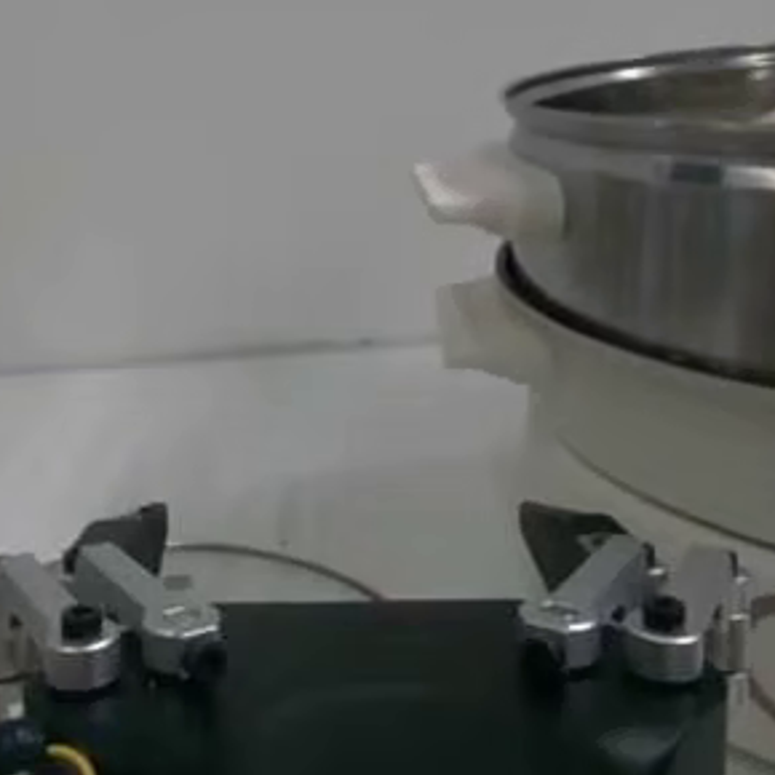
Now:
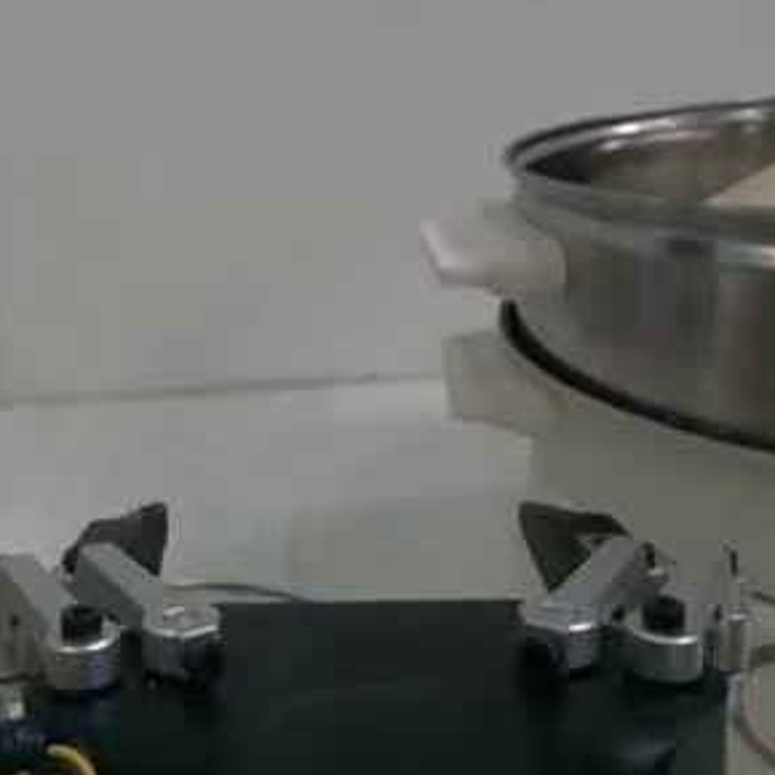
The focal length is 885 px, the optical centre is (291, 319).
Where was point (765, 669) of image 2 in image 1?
[768, 620]
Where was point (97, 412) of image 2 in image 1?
[87, 378]
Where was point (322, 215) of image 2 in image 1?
[315, 174]
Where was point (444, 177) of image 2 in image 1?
[441, 135]
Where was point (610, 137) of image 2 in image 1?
[613, 82]
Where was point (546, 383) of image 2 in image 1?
[542, 324]
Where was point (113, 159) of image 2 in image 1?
[101, 117]
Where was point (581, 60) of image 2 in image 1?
[581, 12]
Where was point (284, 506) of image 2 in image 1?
[276, 468]
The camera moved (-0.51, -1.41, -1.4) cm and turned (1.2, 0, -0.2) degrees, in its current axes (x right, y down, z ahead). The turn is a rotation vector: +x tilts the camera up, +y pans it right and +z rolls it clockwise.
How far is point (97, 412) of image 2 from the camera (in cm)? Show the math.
In image 1: (87, 378)
Lens distortion: small
Without the rotation = (87, 378) rotated by (-1.2, 0, 0.2) degrees = (86, 396)
Parallax in y = 396 - 412 = -16 px
Pixels from centre = 396 - 319 = 77 px
Depth = (focal length × move down - pixels from centre × move ahead) / parallax = (885 × (-1.41) - 77 × (-1.4)) / (-16) = (-1247.85 - (-107.8)) / (-16) = -1140.05 / (-16) = 71.3 cm
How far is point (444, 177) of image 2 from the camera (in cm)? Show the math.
In image 1: (441, 135)
Lens distortion: small
Without the rotation = (441, 135) rotated by (-1.2, 0, 0.2) degrees = (441, 155)
Parallax in y = 155 - 177 = -22 px
Pixels from centre = 155 - 319 = -164 px
Depth = (focal length × move down - pixels from centre × move ahead) / parallax = (885 × (-1.41) - (-164) × (-1.4)) / (-22) = (-1247.85 - 229.6) / (-22) = -1477.45 / (-22) = 67.2 cm
